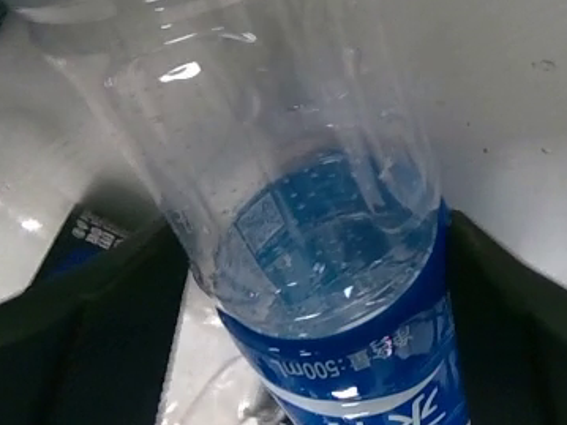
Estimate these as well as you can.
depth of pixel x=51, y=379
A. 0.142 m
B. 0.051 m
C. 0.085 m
C
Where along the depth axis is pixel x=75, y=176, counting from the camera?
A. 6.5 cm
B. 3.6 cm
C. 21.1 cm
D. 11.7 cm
C
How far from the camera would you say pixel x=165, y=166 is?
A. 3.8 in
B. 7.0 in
B
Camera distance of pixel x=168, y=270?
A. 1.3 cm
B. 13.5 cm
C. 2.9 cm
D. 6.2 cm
B
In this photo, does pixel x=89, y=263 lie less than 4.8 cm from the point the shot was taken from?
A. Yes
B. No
B
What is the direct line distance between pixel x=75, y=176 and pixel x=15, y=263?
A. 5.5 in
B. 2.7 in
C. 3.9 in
B
